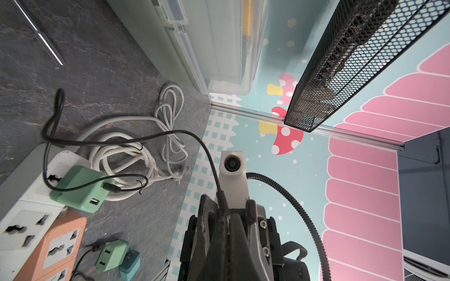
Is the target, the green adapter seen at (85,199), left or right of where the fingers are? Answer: left
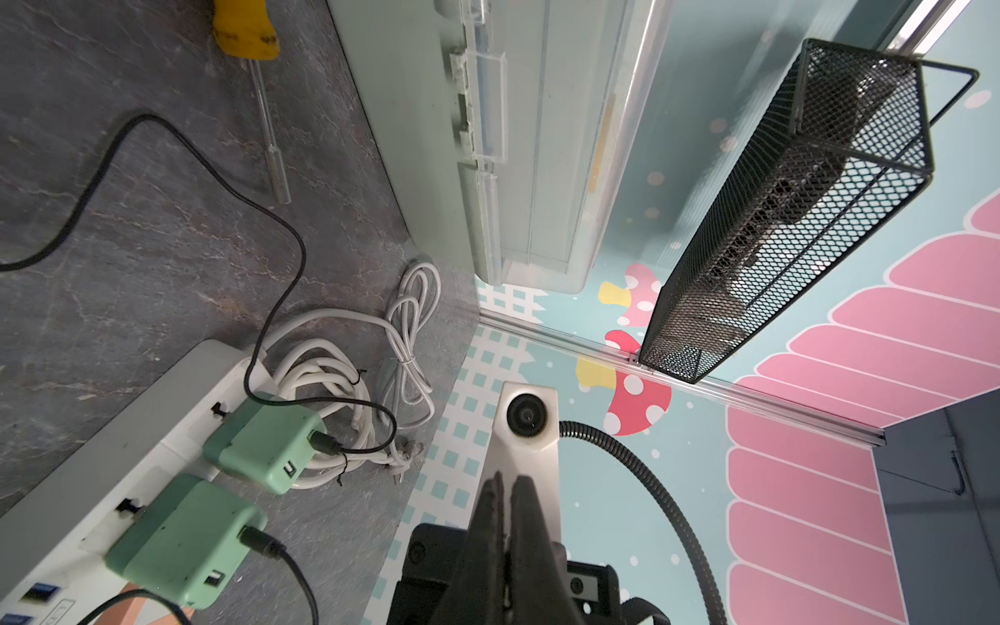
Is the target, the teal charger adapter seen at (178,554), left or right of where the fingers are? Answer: left
